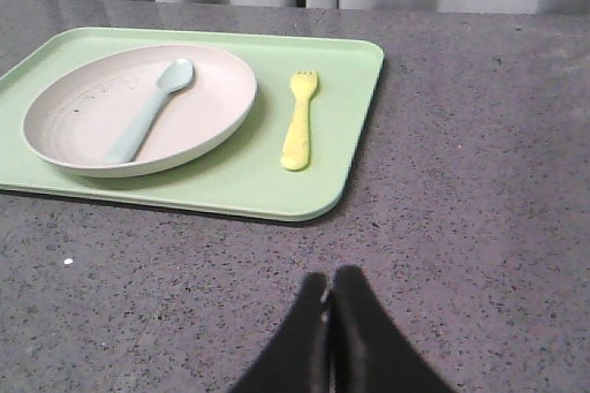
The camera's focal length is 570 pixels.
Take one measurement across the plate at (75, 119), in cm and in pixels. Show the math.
True span ≈ 19.2 cm
Edge pixels: (23, 135), (256, 88)
Apparent span = √((256 − 23)² + (135 − 88)²) = 238 px
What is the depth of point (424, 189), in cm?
42.3
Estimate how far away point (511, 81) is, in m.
0.534
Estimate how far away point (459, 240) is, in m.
0.381
